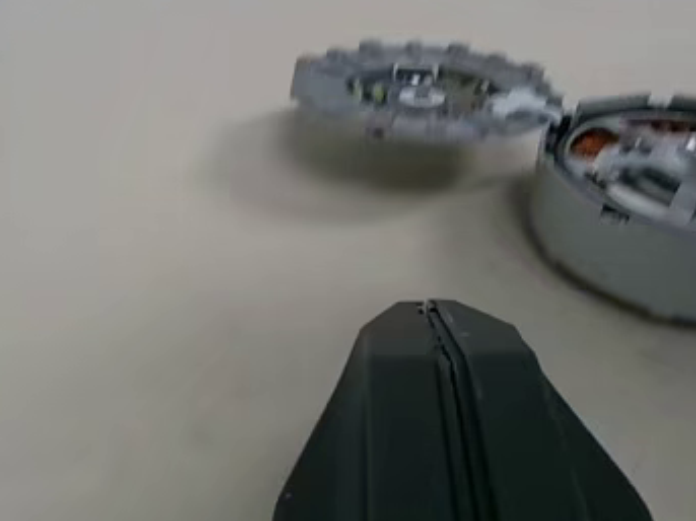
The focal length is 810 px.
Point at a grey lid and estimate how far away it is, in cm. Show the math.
Pixel: (421, 94)
Edges: (293, 86), (558, 99)
Span in the image = √((558 - 293)² + (99 - 86)²) = 265 px
True span ≈ 8.6 cm
Distance = focal length · true span / span in the image = 810 · 8.6 / 265 = 26.3 cm
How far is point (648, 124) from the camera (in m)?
0.243
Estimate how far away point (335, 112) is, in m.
0.241
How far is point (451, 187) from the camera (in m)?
0.256
